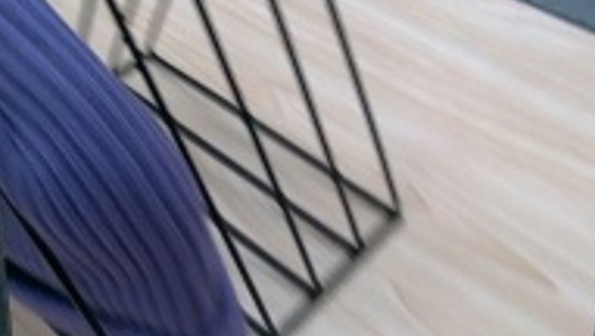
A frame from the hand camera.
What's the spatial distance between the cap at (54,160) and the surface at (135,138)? 23 millimetres.
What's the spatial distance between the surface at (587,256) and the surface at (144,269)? 228 millimetres.
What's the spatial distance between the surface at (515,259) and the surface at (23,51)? 250 millimetres.
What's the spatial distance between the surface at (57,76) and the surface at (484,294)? 224 millimetres.
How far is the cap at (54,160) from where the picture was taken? 186 millimetres.
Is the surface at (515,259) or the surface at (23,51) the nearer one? The surface at (23,51).
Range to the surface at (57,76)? 182 millimetres.
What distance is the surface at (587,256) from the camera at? 339 millimetres.
